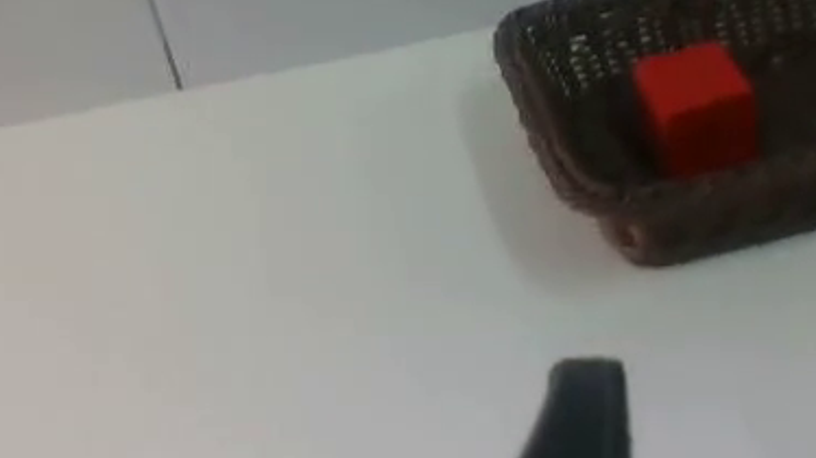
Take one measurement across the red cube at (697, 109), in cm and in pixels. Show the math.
True size ~ 5.6 cm
Endpoints: (648, 123), (753, 94)
Apparent size = sqrt((753 - 648)**2 + (123 - 94)**2) = 109 px
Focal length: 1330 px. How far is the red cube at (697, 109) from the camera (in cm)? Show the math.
Depth = focal length * true size / apparent size = 1330 * 5.6 / 109 = 68.3 cm
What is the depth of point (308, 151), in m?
0.791
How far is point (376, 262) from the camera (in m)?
0.707
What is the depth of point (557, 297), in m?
0.672
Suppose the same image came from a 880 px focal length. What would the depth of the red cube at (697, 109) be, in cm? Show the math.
Depth = focal length * true size / apparent size = 880 * 5.6 / 109 = 45.2 cm
